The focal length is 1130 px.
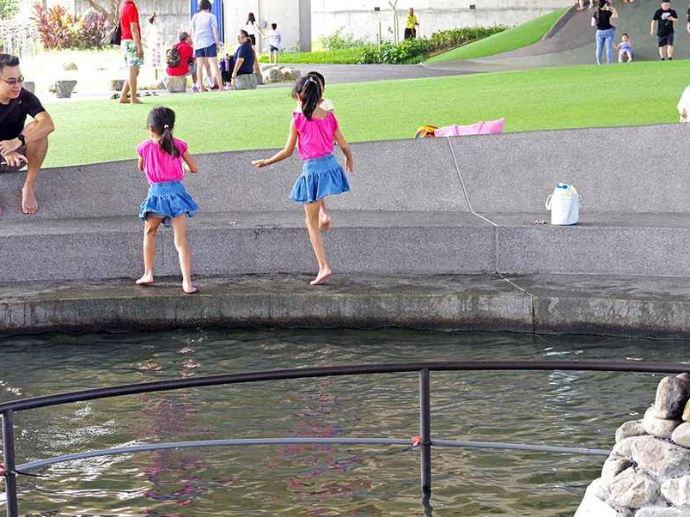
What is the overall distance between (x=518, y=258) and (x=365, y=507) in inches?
183

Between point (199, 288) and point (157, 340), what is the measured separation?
68 centimetres

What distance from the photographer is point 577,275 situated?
30.4 feet

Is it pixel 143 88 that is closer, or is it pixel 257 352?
pixel 257 352

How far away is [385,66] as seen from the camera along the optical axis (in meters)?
30.5

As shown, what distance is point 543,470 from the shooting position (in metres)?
5.69

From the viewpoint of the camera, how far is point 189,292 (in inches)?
348

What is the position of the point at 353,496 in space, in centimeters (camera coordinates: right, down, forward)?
(4, 112, 533)

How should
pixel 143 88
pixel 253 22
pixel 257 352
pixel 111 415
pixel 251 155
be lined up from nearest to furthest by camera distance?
pixel 111 415, pixel 257 352, pixel 251 155, pixel 143 88, pixel 253 22

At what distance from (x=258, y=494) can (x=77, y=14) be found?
50.2 meters

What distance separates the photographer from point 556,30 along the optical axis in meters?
30.7

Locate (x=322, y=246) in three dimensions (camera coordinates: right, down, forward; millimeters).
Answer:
(-179, -93, 9054)

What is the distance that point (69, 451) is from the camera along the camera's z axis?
6.11m

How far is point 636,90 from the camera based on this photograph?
16.0 metres

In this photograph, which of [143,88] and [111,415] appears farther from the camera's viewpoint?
[143,88]

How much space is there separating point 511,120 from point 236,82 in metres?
9.77

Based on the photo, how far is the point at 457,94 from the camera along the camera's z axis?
1714 centimetres

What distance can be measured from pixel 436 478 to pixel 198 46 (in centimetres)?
1658

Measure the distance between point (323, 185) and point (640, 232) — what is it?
2.60 metres

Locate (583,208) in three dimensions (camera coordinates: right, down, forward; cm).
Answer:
(222, -47, 1061)

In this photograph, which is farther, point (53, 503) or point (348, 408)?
point (348, 408)

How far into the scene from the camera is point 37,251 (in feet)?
31.5

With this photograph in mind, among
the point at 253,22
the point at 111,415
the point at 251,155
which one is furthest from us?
the point at 253,22
